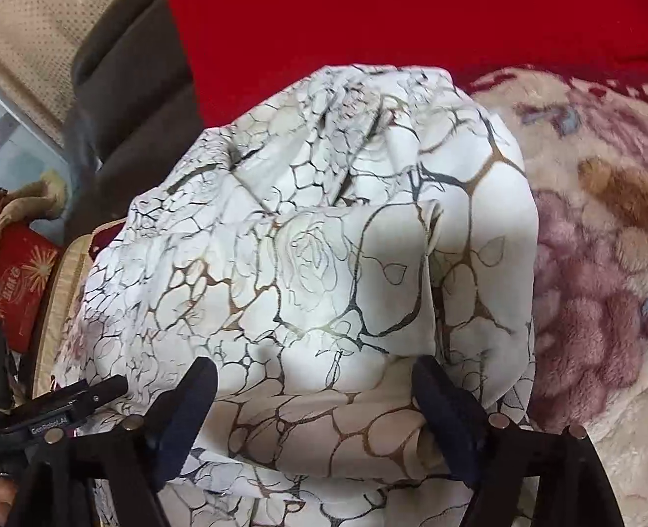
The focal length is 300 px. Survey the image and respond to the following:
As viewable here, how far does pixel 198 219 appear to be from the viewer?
27.2cm

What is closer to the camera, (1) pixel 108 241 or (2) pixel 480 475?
(2) pixel 480 475

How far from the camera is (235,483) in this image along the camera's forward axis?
0.115m

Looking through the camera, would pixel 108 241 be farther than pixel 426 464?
Yes

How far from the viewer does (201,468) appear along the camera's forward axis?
126 mm

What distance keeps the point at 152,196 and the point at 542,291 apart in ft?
1.332

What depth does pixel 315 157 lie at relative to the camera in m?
0.240

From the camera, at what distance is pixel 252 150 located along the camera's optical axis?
0.336 m

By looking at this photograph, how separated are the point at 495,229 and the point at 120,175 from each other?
0.711 m

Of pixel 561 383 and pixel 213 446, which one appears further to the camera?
pixel 213 446

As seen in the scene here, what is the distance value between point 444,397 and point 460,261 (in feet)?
0.163

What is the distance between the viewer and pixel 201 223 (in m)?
0.266

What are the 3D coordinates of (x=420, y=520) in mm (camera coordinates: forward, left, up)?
(77, -37, -94)

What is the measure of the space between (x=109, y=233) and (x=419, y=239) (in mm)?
687

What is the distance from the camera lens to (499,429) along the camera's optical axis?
63mm

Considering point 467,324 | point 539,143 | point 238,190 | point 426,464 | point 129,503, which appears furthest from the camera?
point 238,190

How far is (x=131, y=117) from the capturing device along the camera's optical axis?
0.501 metres

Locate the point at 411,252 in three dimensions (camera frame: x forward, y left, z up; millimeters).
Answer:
(111, -33, 4)

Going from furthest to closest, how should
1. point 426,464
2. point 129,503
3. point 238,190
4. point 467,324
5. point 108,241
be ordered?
point 108,241 > point 238,190 > point 467,324 > point 426,464 > point 129,503

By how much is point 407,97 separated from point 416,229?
0.107m

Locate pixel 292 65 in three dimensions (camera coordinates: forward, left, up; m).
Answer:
(0.336, 0.038, 0.261)

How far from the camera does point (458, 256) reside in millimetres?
106

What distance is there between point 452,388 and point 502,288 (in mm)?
39
